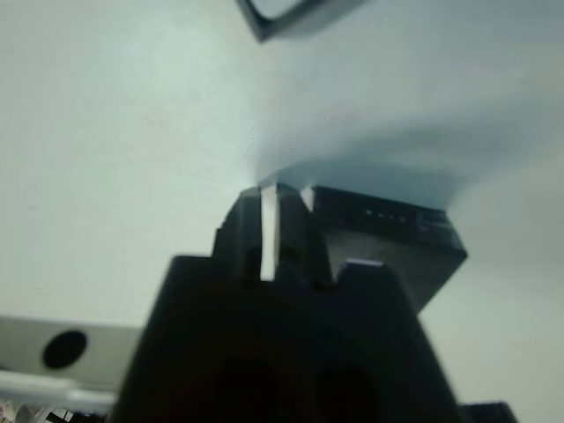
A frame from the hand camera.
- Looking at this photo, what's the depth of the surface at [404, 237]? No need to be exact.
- 9 cm from the camera.
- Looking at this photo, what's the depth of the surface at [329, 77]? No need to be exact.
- 9 cm from the camera.
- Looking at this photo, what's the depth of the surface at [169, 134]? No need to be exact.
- 12 cm from the camera.
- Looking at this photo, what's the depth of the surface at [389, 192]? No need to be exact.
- 11 cm from the camera.
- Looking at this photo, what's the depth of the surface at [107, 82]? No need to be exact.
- 11 cm from the camera.
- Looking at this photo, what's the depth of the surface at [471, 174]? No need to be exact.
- 10 cm from the camera.
